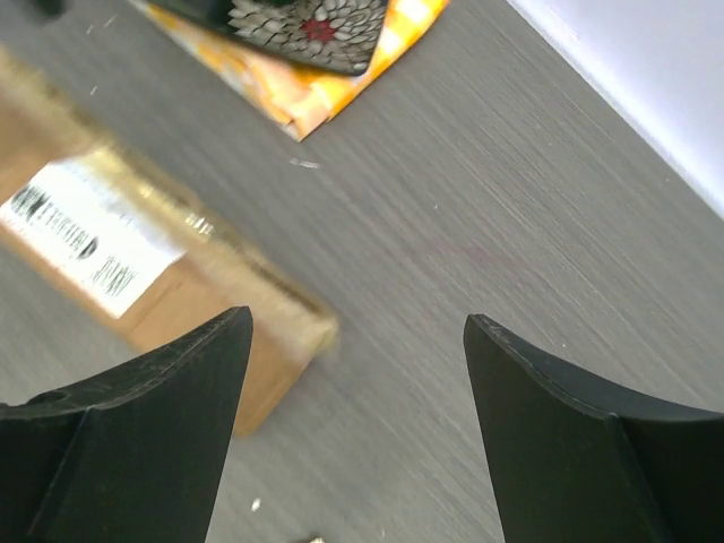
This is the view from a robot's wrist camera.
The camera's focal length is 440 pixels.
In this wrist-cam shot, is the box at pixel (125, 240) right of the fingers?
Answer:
No.
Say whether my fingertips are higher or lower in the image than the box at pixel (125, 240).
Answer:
Lower.
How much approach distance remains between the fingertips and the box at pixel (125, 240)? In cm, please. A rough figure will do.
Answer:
7
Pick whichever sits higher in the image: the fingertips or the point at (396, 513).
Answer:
The fingertips.
